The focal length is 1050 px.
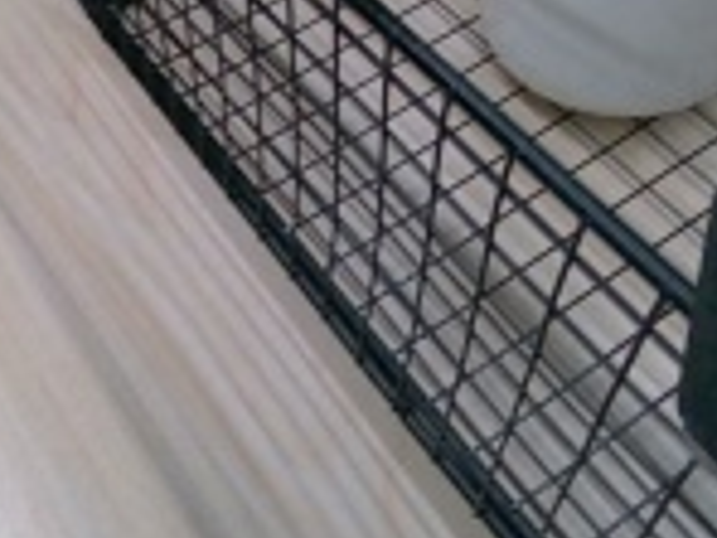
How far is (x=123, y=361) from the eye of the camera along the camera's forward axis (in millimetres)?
236

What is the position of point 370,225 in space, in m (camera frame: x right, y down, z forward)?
(0.002, -0.011, 0.257)

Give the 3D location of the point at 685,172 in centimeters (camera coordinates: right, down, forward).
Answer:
(7.5, -2.4, 26.4)

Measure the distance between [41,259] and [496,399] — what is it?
4.34 inches

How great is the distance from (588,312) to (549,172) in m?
0.114

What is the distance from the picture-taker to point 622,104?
256mm

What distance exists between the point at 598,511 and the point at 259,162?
0.108m

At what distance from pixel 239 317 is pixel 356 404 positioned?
0.033 meters

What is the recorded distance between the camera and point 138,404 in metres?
0.231

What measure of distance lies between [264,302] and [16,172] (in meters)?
0.076

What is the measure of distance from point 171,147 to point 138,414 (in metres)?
0.074

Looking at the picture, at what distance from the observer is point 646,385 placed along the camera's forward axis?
9.33 inches

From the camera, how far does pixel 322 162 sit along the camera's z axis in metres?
0.267

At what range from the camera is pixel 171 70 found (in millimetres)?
276

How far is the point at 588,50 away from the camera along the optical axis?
0.243 meters

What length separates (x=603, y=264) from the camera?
0.253m

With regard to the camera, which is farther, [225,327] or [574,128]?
[574,128]

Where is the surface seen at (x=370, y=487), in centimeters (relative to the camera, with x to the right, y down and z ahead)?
(0.1, 4.4, 22.4)

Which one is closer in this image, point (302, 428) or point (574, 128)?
point (302, 428)

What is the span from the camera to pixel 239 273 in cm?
24.9

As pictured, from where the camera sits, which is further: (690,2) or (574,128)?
(574,128)
